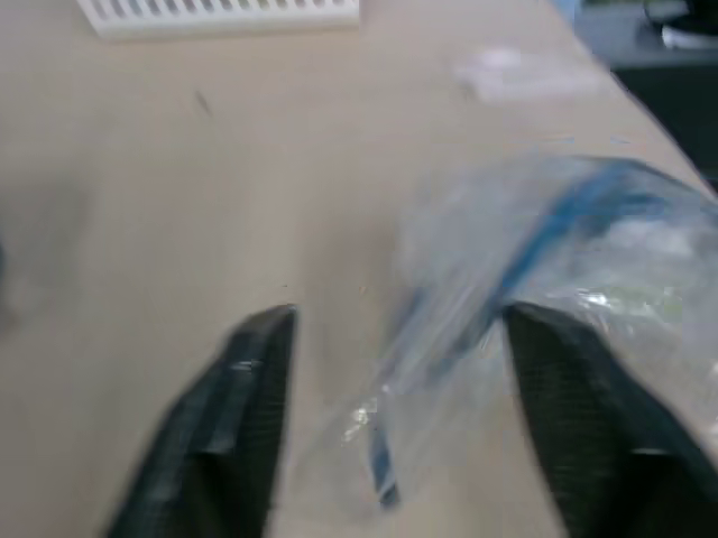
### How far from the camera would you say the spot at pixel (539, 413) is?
approx. 3.3 in

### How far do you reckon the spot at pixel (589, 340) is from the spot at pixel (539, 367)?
approx. 0.5 in

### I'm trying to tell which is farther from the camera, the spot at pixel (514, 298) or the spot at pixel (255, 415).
the spot at pixel (514, 298)

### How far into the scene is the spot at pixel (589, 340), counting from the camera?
approx. 3.0 in

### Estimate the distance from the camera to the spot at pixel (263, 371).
approx. 2.9 in

